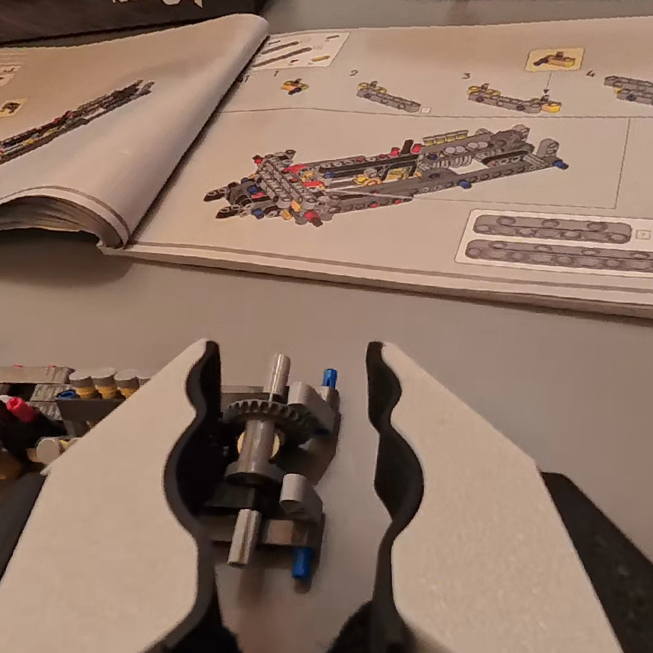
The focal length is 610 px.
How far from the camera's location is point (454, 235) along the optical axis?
0.25 metres

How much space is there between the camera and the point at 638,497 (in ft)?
0.56

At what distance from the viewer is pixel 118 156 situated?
0.971 feet

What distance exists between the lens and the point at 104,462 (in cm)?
9.2

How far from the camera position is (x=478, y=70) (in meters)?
0.33

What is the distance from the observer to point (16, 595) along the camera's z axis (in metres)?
0.07

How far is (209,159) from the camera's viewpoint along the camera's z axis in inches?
12.67

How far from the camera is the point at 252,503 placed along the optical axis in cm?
17.4
